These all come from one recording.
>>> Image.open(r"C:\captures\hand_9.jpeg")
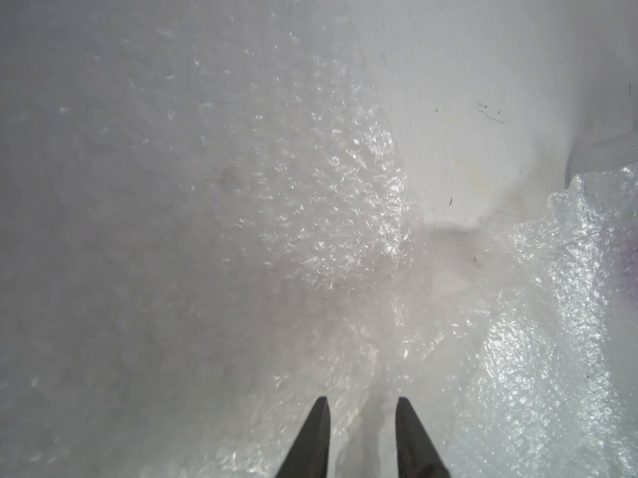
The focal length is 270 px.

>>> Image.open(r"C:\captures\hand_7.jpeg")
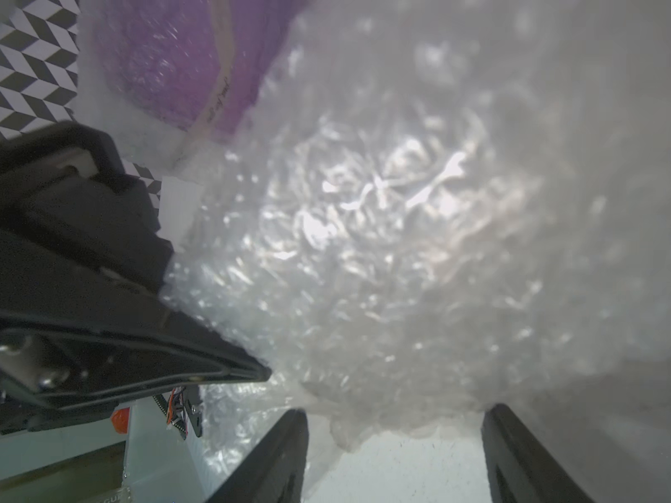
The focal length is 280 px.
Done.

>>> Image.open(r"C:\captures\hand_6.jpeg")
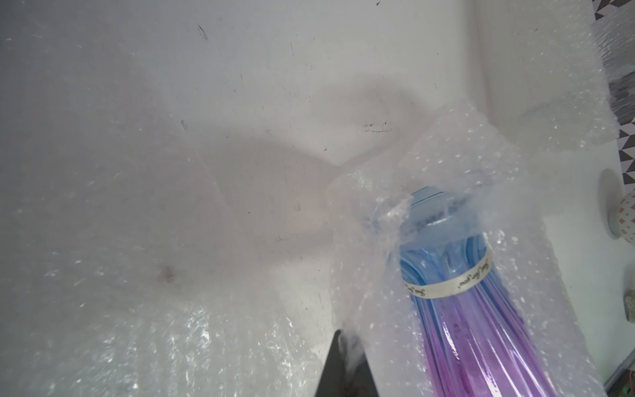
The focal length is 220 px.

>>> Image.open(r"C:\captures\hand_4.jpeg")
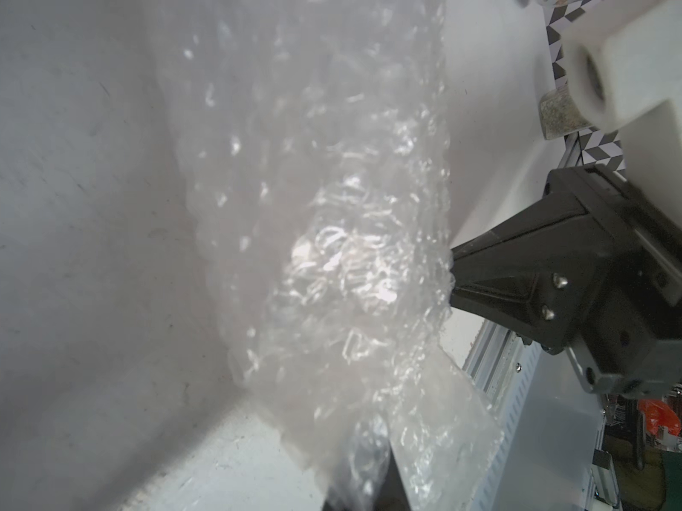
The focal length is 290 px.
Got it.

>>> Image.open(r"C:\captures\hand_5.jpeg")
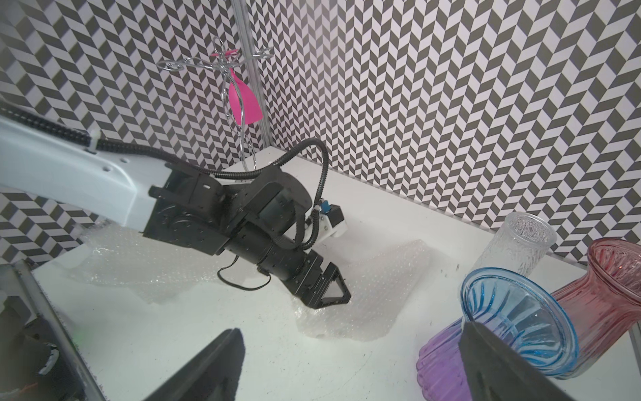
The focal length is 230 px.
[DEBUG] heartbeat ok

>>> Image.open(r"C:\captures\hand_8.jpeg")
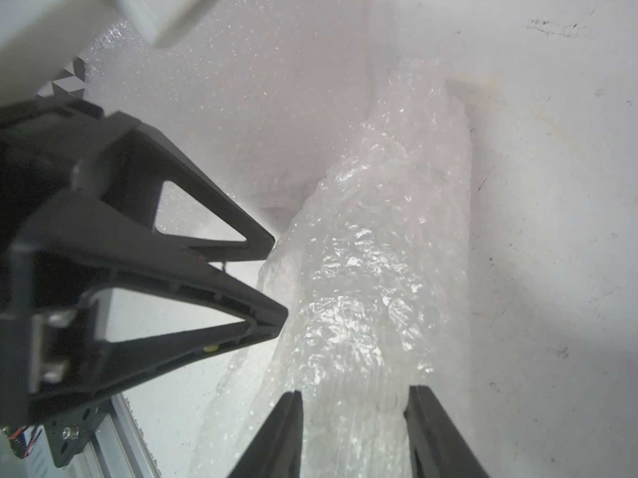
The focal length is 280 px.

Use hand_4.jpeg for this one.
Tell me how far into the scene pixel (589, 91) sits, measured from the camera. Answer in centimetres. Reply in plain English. From where the picture was taken, pixel (589, 91) is about 10.3 cm away.
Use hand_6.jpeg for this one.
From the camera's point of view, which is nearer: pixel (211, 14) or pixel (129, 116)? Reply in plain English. In the comparison between pixel (211, 14) and pixel (129, 116), the closer to the camera is pixel (129, 116).
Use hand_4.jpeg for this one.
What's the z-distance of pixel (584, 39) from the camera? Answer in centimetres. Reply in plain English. The camera sees pixel (584, 39) at a depth of 9.5 cm.
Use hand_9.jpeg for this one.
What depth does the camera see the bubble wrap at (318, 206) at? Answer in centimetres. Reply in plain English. From the lens, the bubble wrap at (318, 206) is about 13.4 cm away.
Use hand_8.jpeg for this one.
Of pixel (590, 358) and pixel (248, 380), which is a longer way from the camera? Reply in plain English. Of pixel (590, 358) and pixel (248, 380), the one sitting further away is pixel (248, 380).
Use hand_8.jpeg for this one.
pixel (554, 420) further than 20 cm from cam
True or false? false
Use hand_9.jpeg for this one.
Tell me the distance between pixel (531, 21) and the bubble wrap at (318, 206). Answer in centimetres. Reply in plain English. The real-world distance between pixel (531, 21) and the bubble wrap at (318, 206) is approximately 28.4 cm.
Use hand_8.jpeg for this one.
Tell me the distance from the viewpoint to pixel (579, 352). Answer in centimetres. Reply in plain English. From where the picture was taken, pixel (579, 352) is about 13.0 cm away.
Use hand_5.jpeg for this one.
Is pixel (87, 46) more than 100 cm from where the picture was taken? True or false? false
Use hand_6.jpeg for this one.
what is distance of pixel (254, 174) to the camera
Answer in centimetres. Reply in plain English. Relative to the camera, pixel (254, 174) sits at a depth of 16.8 cm.
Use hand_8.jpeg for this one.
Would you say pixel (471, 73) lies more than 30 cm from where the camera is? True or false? false
